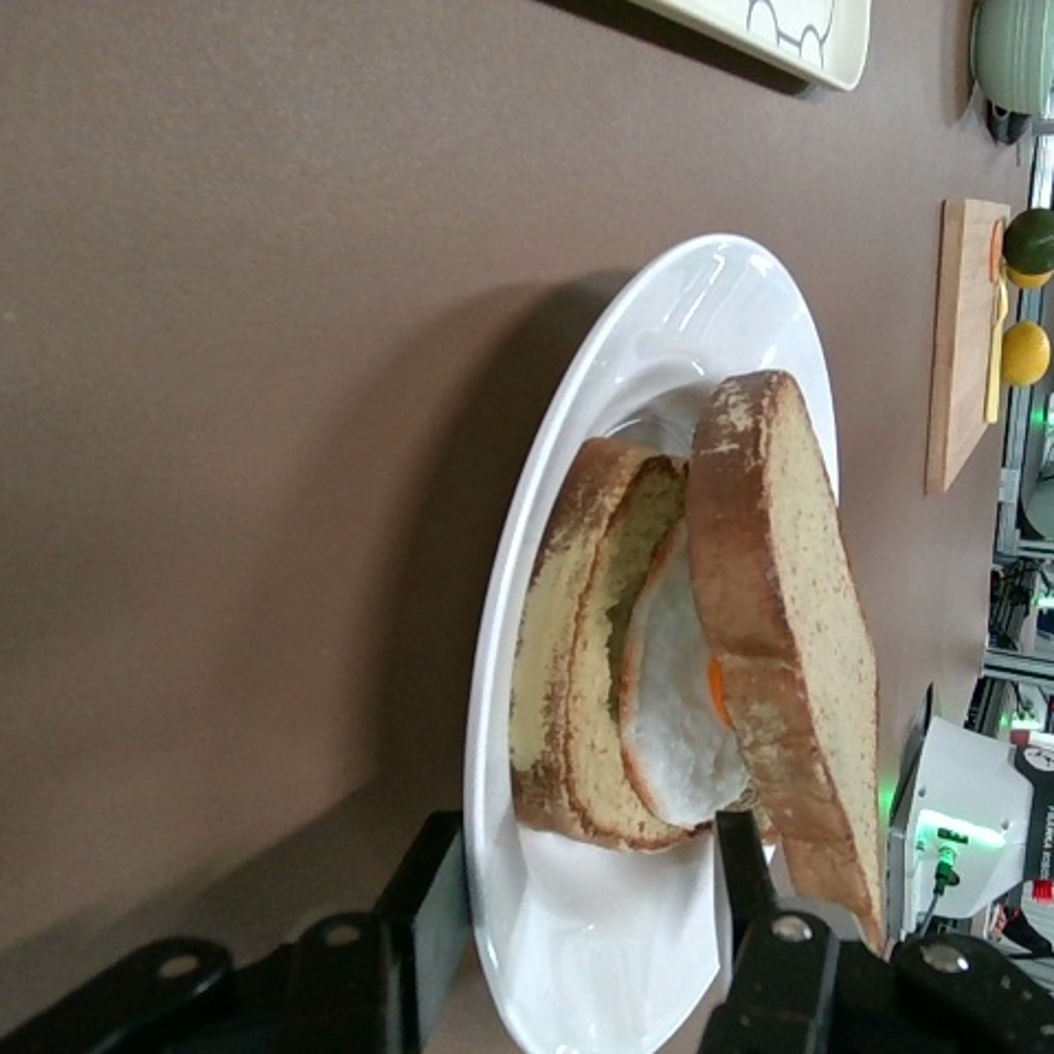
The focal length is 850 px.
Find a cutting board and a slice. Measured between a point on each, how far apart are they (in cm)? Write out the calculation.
Cutting board: pixel (973, 225), depth ≈ 70.1 cm
Slice: pixel (774, 580), depth ≈ 17.8 cm
Gap in the image plane ≈ 36.3 cm
Depth gap = 70.1 - 17.8 = 52.3 cm
Straight-line distance = √(gap in the image plane² + depth gap²) = √(36.3² + 52.3²) = 63.7 cm
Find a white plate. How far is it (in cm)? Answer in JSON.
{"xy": [598, 938], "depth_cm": 22.5}
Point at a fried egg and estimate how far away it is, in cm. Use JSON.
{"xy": [686, 767], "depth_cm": 22.6}
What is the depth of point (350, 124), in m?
0.145
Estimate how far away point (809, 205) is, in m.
0.368
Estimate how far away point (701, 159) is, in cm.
26.7
